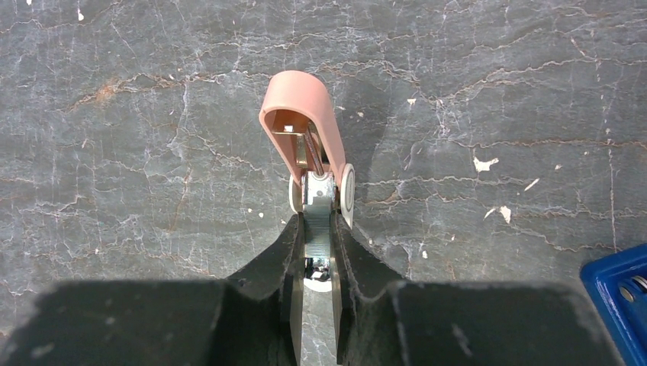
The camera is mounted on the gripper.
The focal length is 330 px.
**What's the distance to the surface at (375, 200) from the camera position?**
Roughly 6.7 in.

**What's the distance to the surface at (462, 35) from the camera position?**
Roughly 6.2 in.

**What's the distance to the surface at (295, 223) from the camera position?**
Roughly 5.1 in.

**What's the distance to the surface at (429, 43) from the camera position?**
Roughly 6.4 in.

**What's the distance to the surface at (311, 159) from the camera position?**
Roughly 5.6 in.

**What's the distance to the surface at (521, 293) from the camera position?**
Roughly 1.3 in.

